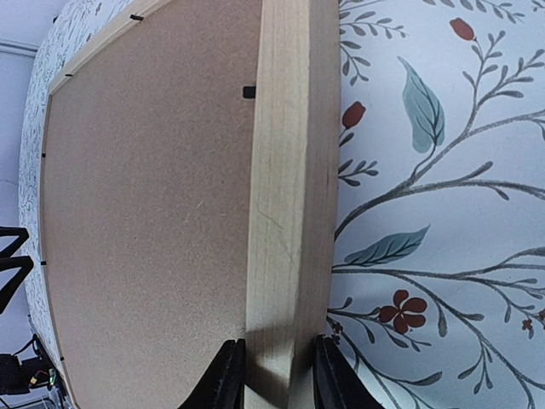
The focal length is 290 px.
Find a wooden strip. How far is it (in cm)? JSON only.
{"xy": [298, 102], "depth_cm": 7.9}
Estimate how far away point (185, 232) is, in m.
0.129
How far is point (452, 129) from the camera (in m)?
0.076
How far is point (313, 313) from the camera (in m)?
0.088
